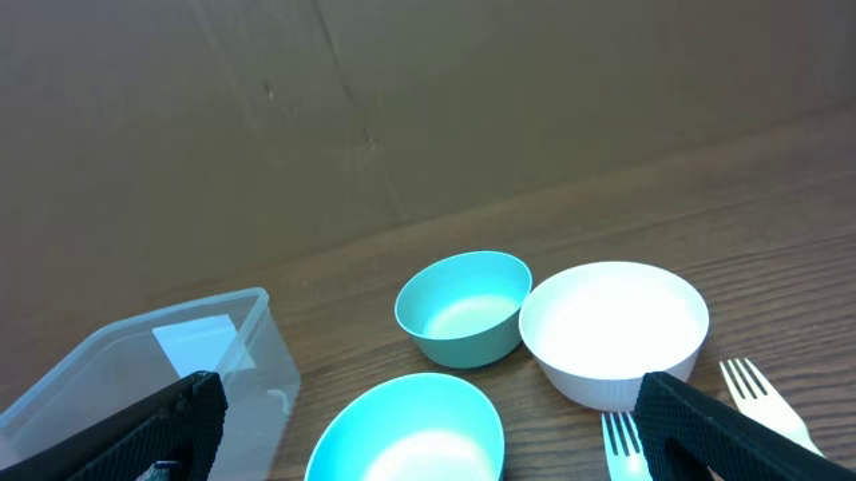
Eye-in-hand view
**Identify whether the white bowl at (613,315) is left or right of the gripper in the image.**
Right, that's it.

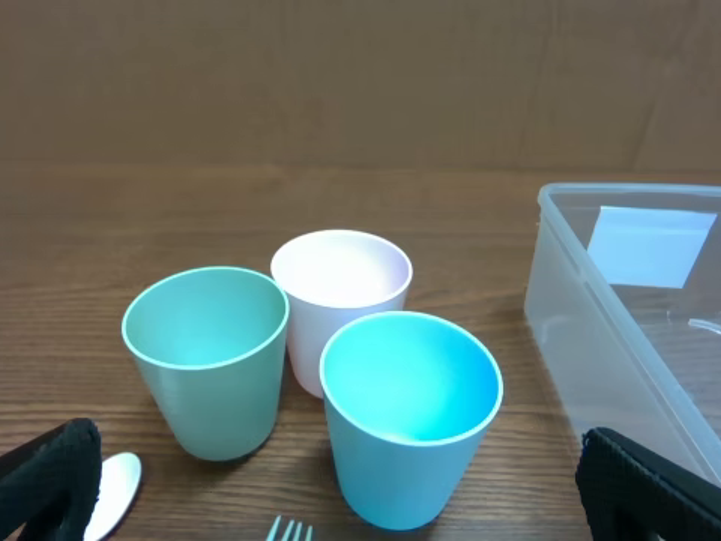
**Identify whether the container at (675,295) is left or right of the gripper in the image.**
Right, that's it.

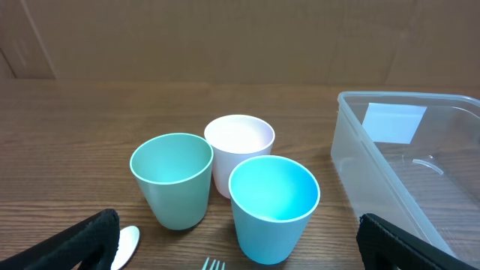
**Identify whether the container at (406,147) is left or right of the gripper in the image.**
Right, that's it.

